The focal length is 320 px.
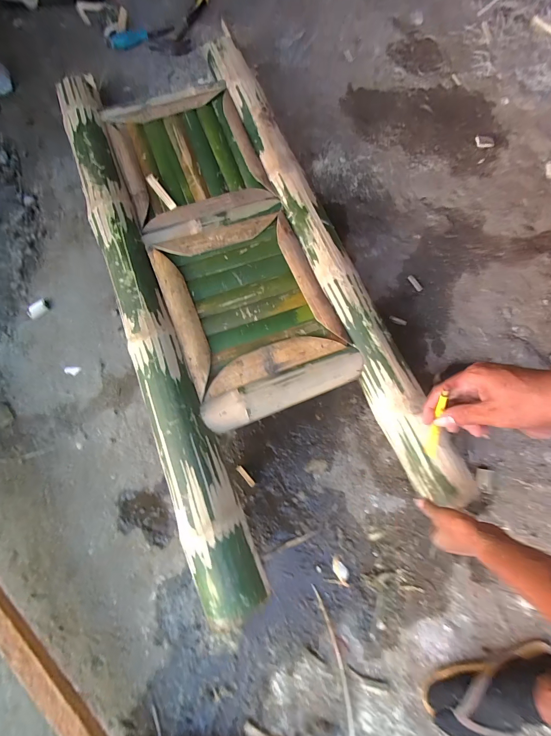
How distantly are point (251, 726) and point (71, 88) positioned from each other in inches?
56.81

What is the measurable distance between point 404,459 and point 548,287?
61.2cm

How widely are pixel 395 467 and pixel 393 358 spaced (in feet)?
0.776

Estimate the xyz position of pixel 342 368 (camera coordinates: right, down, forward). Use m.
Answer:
(0.132, 0.000, 0.627)

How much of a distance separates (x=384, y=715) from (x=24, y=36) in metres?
2.100

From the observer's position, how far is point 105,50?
1007 millimetres

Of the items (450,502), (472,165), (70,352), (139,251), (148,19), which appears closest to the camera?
(450,502)

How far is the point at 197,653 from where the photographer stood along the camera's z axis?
593 mm

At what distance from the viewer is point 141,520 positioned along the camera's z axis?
659mm

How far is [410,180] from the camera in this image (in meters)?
0.883

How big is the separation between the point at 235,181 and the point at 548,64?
3.722 ft

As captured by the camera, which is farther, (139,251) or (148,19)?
(148,19)

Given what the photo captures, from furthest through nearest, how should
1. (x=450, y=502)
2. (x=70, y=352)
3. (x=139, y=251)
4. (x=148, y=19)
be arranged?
(x=148, y=19), (x=70, y=352), (x=139, y=251), (x=450, y=502)

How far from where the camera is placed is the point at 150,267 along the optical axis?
25.99 inches

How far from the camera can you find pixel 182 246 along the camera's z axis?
0.682m

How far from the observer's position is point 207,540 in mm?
496

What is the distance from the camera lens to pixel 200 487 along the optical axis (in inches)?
20.68

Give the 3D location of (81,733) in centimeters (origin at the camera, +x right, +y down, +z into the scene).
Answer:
(-31.2, 58.5, 50.7)

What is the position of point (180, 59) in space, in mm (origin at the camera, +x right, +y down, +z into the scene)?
(-302, -981, 1006)

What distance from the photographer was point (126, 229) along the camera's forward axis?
0.678 meters

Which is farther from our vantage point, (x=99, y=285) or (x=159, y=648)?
(x=99, y=285)

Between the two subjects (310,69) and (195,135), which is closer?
(195,135)

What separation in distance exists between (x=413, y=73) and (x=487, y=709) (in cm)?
159.0
